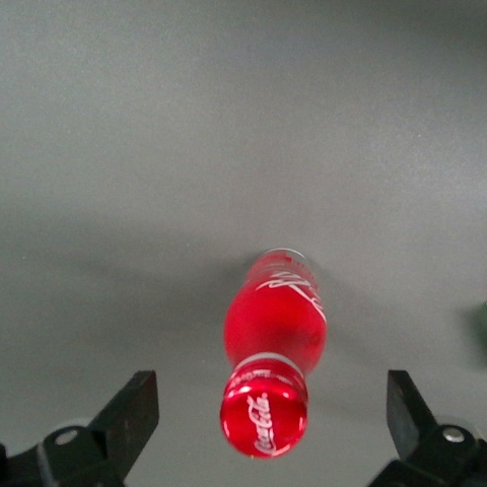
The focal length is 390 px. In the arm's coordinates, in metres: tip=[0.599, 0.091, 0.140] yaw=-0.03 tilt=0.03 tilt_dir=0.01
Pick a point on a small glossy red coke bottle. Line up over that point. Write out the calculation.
Small glossy red coke bottle: pixel (271, 340)
Where the gripper would land: (268, 378)
Error right in the image ≈ 0.003 m
Error up in the image ≈ 0.016 m
Image right, in the arm's axes = (cos(yaw), sin(yaw)) = (cos(-0.03), sin(-0.03)) = (1.000, -0.030)
Image up, in the arm's axes = (-sin(yaw), cos(yaw)) = (0.030, 1.000)
Move = error right × image right + error up × image up = 0.003 × (1.000, -0.030) + 0.016 × (0.030, 1.000) = (0.003, 0.016) m
Goal = tip + move = (0.599, 0.091) + (0.003, 0.016) = (0.602, 0.107) m
Length of the move = √(0.003² + 0.016²) = 0.016 m
Lined up already (within 0.02 m)? 0.016 < 0.02, so yes
